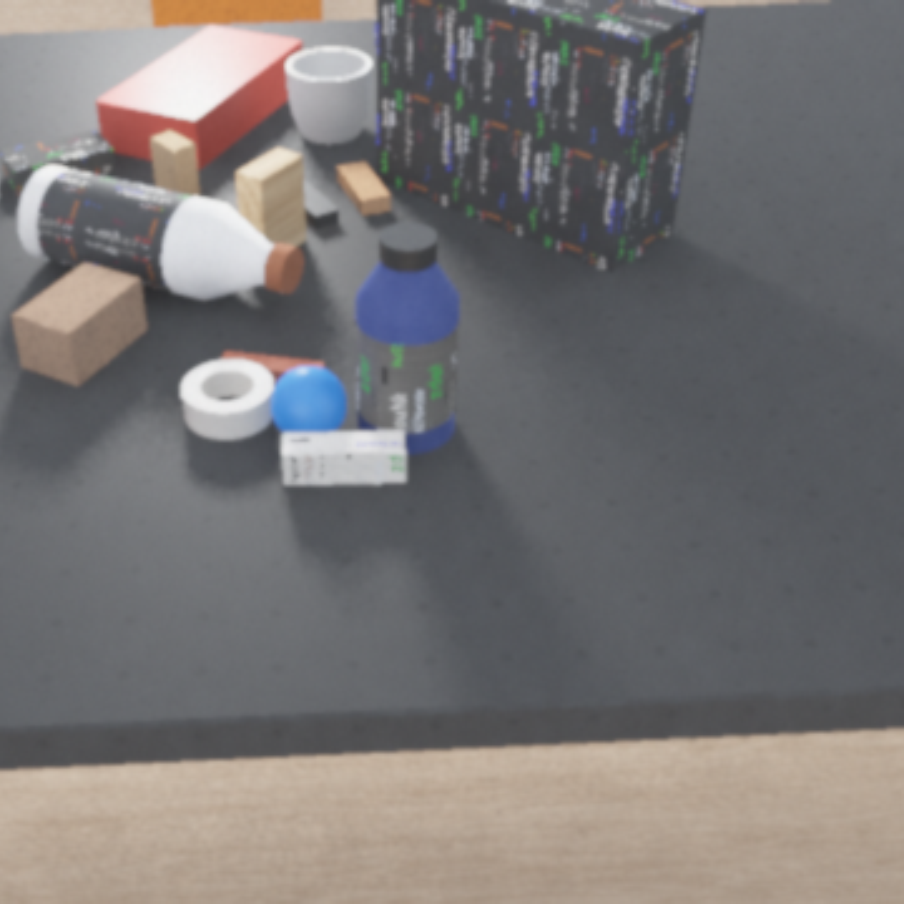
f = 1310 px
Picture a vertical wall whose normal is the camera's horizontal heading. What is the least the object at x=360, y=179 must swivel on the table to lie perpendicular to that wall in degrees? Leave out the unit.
23
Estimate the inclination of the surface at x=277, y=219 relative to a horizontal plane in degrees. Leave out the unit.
90
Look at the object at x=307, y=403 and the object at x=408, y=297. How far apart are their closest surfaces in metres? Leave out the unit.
0.007
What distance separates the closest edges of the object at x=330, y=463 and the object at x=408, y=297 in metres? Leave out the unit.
0.006
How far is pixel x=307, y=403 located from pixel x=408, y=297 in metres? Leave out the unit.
0.083
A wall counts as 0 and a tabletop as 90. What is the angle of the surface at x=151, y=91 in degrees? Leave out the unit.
90
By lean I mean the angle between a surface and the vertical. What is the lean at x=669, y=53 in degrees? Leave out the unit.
0
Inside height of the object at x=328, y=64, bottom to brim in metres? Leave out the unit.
0.052
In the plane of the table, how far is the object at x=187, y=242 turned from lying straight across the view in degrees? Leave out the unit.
23
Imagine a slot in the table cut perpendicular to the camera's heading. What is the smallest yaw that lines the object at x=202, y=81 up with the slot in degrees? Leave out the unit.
68
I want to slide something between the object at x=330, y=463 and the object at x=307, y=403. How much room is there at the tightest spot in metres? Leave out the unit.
0.005
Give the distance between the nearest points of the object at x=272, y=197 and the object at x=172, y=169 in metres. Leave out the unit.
0.074
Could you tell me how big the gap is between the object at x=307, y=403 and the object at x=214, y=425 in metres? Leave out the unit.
0.005
